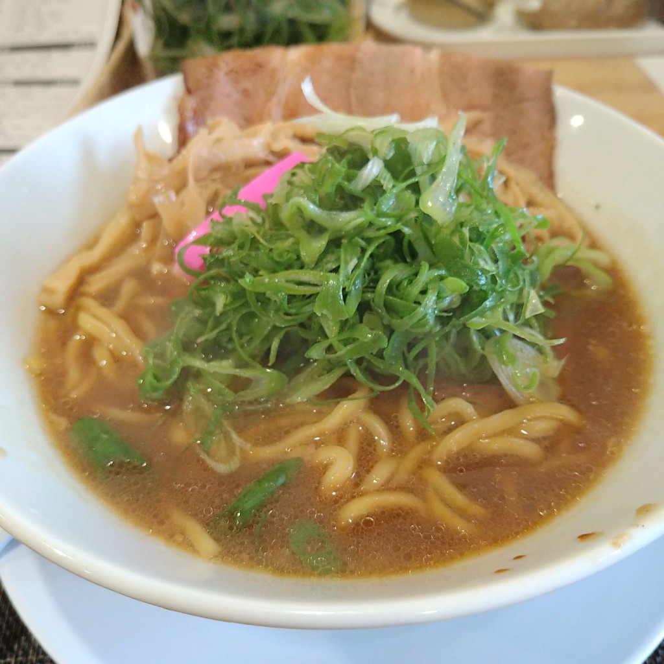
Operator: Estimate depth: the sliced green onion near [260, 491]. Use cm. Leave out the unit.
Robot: 20.4
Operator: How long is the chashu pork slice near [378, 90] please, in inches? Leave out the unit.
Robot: 5.1
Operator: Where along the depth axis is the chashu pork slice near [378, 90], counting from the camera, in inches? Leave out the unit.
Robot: 12.1
